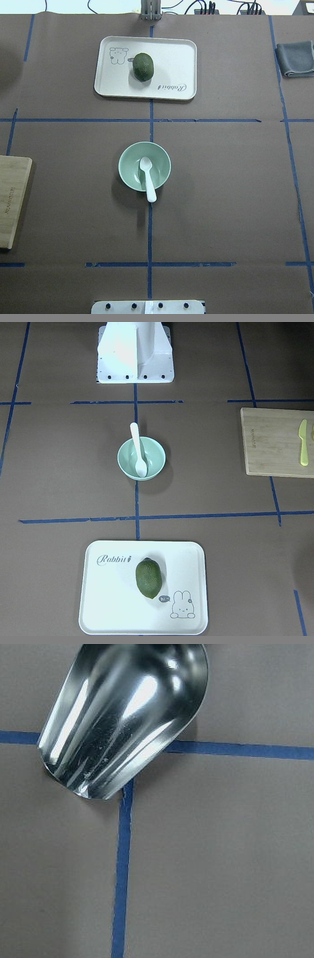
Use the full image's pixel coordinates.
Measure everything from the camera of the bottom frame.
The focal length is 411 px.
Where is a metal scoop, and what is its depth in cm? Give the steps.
Location: (126, 702)
Edges: (78, 653), (199, 708)
Apparent size = √((199 − 78)² + (708 − 653)²) = 133 px
Real size ≈ 9.8 cm
Depth = focal length × real size ÷ apparent size = 411 × 9.8 ÷ 133 = 30.3 cm
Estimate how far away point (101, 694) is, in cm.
31.4
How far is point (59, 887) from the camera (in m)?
0.333
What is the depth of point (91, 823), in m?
0.334
